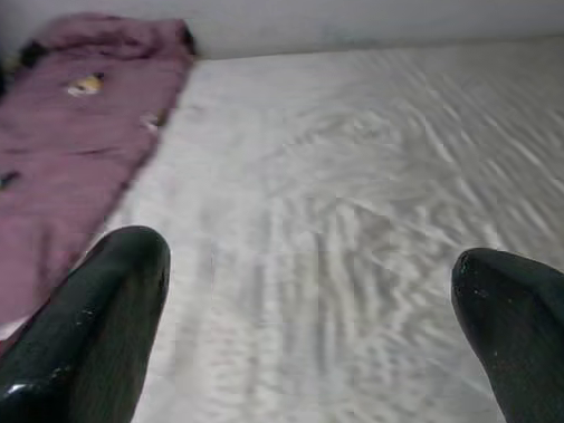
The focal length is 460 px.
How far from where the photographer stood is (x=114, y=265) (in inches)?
3.09

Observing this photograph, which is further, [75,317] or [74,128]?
[74,128]

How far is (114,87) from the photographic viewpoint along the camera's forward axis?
110.8 centimetres

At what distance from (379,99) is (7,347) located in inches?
40.33

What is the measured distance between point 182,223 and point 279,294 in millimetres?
216

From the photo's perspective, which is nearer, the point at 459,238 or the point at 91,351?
the point at 91,351

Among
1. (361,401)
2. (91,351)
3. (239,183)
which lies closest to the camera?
(91,351)

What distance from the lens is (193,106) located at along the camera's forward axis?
1056 mm

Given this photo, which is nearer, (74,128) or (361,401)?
(361,401)

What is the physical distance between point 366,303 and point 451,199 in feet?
0.851

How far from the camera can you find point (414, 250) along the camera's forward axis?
0.604 metres

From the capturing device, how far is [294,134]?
2.963ft

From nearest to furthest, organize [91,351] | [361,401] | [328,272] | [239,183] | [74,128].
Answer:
1. [91,351]
2. [361,401]
3. [328,272]
4. [239,183]
5. [74,128]

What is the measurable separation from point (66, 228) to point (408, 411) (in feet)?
1.703

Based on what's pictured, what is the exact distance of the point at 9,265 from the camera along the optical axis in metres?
0.591

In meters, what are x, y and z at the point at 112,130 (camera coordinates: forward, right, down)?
(0.919, -0.339, -0.162)

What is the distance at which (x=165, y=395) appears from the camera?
1.479ft

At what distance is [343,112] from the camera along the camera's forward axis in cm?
97.8

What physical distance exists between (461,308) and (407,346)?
40.6 centimetres

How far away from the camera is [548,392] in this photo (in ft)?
0.226

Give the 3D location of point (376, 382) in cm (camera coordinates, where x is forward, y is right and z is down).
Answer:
(44.5, 9.4, 17.1)

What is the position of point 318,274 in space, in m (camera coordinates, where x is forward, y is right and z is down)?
(0.577, 0.047, 0.080)

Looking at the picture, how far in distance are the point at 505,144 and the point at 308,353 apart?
579 millimetres
